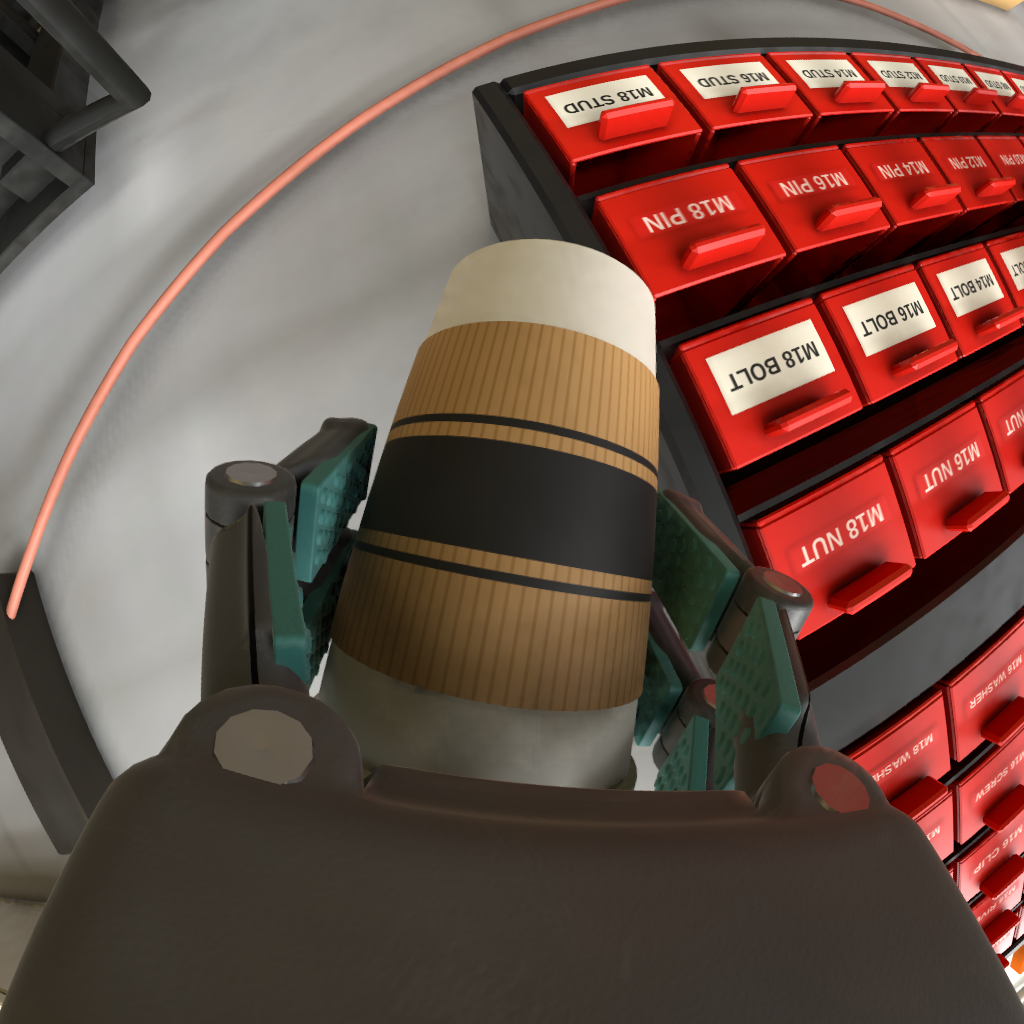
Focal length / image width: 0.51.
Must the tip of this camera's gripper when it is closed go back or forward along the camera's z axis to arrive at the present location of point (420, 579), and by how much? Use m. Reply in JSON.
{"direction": "back", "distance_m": 0.042}

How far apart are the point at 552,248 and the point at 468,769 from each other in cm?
10.0

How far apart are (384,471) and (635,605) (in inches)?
2.20

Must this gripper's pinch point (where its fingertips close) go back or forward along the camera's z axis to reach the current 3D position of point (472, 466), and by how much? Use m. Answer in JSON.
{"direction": "back", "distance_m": 0.040}

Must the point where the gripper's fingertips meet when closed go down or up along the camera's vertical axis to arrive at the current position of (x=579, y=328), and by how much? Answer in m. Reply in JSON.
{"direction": "up", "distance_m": 0.048}

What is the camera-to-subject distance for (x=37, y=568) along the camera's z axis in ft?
1.215

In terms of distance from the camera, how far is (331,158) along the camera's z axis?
14.41 inches

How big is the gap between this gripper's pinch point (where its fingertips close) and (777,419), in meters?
0.132

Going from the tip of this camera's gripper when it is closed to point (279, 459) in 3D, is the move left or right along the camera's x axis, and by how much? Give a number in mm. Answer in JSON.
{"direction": "left", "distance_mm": 170}

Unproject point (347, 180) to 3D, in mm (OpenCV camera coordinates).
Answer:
(-139, -281, 365)

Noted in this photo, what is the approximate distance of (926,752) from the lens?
0.193 meters

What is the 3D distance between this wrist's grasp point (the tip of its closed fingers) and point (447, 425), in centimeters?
4.7

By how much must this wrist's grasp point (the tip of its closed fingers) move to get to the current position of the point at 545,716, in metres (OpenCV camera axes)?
(0.009, 0.020, -0.047)

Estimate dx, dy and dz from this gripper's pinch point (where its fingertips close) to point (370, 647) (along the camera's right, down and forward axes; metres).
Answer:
(-0.022, 0.011, -0.040)

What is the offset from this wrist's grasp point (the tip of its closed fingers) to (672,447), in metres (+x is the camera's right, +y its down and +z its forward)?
(0.069, -0.040, 0.076)

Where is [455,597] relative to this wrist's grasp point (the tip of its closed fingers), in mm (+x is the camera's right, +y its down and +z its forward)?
(-6, 0, -45)

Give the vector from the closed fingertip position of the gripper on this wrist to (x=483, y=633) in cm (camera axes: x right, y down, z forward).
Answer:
(-0.1, 0.6, -4.7)

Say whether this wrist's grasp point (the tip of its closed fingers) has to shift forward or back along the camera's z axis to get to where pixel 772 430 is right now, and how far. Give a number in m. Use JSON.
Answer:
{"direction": "forward", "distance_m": 0.062}

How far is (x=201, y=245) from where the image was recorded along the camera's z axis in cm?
36.9

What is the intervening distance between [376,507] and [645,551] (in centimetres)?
5.3
